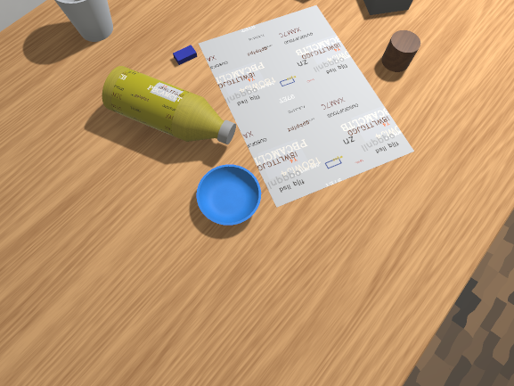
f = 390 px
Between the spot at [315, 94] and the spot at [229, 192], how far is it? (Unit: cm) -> 20.0
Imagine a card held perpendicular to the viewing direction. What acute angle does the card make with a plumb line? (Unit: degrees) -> 69
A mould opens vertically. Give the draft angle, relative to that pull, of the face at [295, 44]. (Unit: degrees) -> 90
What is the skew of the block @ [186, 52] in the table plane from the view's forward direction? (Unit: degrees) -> 54
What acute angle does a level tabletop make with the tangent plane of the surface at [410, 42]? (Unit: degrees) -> 0
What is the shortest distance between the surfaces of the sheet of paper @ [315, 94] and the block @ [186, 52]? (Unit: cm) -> 1.1
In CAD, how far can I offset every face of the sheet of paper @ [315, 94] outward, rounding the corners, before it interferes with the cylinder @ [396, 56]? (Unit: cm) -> 3.8
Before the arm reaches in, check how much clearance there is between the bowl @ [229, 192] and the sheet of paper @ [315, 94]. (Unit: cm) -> 1.9
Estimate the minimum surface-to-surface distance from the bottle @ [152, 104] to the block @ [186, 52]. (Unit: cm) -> 6.2
